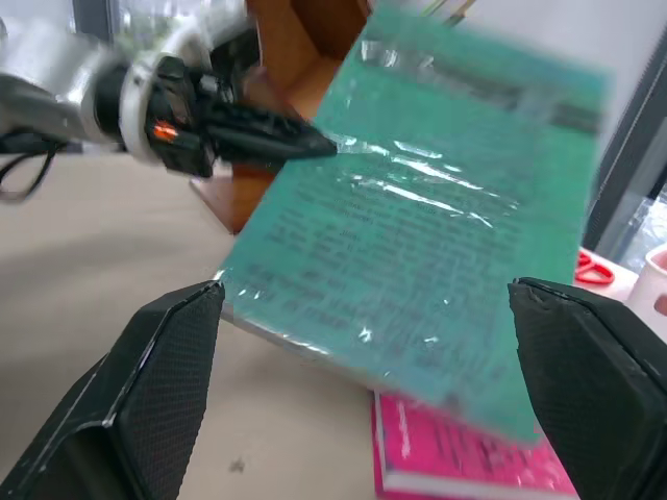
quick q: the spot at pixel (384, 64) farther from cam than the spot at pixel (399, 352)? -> yes
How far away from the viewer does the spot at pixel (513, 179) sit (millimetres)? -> 242
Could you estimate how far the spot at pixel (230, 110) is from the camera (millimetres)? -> 240
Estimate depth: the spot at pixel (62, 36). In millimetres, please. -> 233
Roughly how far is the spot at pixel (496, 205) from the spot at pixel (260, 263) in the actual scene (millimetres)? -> 137
